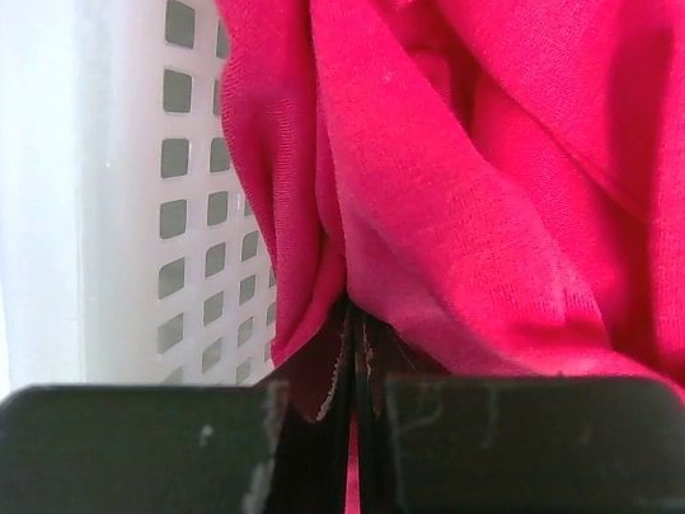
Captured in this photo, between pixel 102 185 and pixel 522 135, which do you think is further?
pixel 102 185

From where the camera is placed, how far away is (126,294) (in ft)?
0.613

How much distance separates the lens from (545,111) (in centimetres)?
11.5

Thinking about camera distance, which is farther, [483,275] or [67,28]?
[67,28]

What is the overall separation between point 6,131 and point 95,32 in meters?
0.048

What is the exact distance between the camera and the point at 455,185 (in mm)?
106

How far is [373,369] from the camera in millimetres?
90

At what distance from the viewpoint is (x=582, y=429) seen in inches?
1.27

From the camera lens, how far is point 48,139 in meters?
0.172

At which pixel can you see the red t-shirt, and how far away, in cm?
(533, 164), 11.8 cm

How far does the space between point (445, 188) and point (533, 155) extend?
0.029m

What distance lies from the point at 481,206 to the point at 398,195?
0.70 inches

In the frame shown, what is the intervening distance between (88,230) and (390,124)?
12.5 cm

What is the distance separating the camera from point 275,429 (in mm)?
35

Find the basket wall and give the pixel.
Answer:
(202, 191)

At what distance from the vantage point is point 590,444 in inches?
1.24

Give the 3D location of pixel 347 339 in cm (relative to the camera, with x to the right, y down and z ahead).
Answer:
(0.1, 1.9, 11.4)

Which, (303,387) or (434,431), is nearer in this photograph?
(434,431)

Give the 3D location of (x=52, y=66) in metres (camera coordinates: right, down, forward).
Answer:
(-0.094, -0.062, 0.164)
